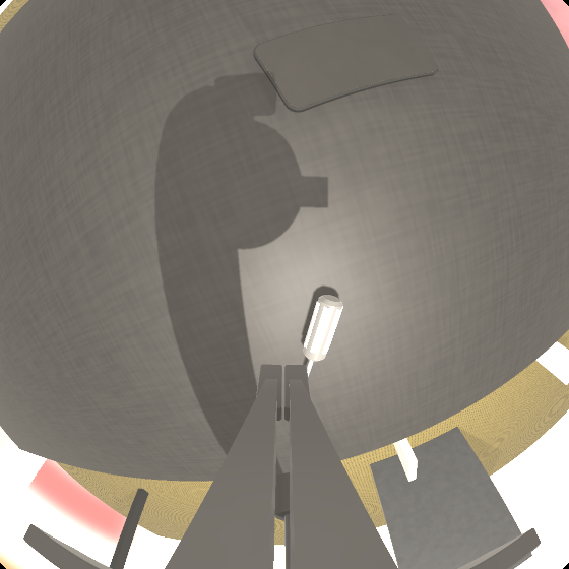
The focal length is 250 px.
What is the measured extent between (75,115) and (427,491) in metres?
2.33

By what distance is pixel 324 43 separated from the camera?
0.439 ft

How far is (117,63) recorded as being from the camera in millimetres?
133

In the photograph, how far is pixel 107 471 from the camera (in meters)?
0.33

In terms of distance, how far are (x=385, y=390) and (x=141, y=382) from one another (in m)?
0.28

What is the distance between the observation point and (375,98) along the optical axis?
0.16 metres

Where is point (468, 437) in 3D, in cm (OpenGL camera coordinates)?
(179.8, -149.1, -161.0)

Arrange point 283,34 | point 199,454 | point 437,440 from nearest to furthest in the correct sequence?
1. point 283,34
2. point 199,454
3. point 437,440

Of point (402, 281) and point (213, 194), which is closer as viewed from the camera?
point (213, 194)

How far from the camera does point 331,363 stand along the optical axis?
231 millimetres

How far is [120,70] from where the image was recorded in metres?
0.14

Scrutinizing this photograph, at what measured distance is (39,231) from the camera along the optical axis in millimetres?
182

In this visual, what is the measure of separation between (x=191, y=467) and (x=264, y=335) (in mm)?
284

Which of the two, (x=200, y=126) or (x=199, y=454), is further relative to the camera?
(x=199, y=454)

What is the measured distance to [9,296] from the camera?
205 mm

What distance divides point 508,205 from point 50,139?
51.0 centimetres

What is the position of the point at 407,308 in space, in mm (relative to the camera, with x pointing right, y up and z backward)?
(117, -23, -215)
